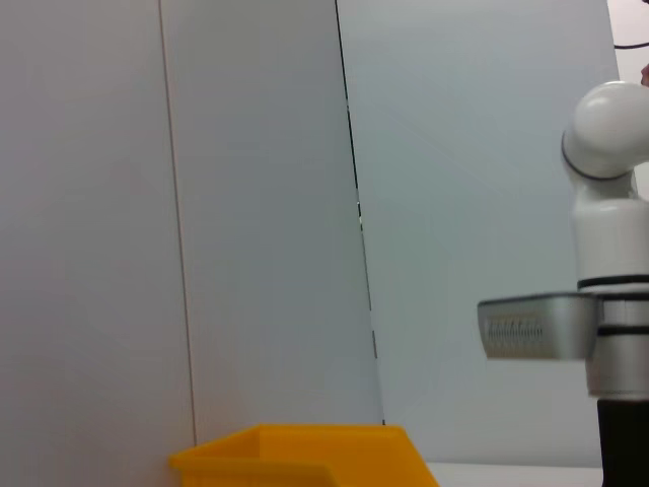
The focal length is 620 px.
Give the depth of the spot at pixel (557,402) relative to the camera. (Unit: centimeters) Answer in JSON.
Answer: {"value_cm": 85.5}
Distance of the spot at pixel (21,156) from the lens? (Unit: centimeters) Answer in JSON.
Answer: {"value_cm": 52.9}
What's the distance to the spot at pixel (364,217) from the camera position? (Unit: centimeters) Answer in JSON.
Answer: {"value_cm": 101.9}
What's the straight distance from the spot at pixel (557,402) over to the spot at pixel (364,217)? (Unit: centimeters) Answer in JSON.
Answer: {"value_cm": 39.8}
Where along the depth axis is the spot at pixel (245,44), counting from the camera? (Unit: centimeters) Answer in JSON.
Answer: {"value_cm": 82.8}
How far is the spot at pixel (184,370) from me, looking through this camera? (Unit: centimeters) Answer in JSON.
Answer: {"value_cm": 64.6}
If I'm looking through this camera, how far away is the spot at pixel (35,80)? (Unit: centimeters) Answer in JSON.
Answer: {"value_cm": 55.1}
